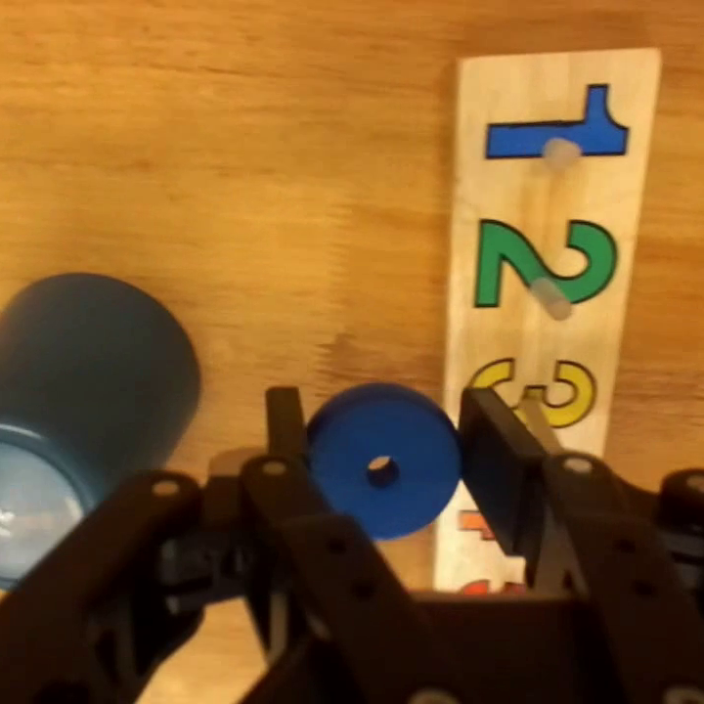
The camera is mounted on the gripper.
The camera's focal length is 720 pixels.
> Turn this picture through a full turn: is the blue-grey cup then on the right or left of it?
left
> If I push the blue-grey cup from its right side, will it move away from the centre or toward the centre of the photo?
away from the centre
